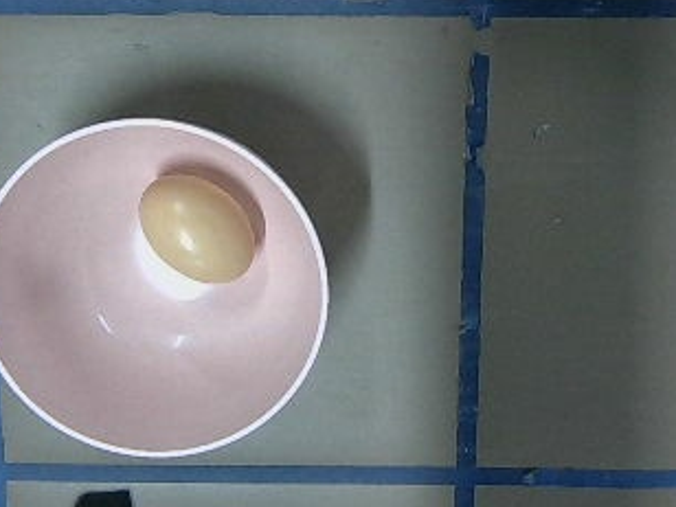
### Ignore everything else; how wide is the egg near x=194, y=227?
0.041 metres

